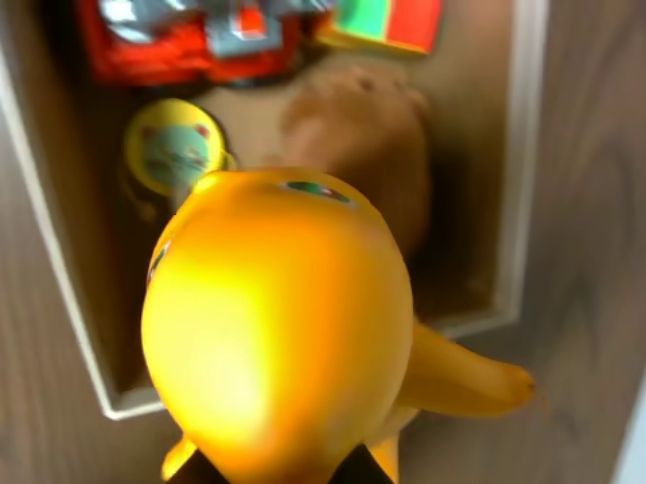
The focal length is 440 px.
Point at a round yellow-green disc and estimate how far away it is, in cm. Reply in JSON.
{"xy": [174, 145], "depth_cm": 23.5}
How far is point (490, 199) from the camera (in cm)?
20.4
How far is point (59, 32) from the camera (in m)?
0.196
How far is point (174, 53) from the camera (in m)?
0.176
